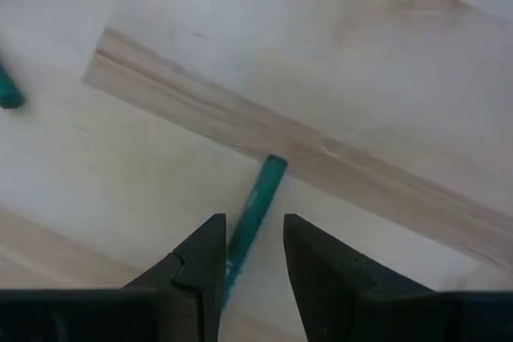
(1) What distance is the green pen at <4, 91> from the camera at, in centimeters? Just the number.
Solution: 10.7
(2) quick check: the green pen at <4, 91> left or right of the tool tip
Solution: left
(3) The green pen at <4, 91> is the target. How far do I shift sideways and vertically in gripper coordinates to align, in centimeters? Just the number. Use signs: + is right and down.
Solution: [-8.8, -4.5]
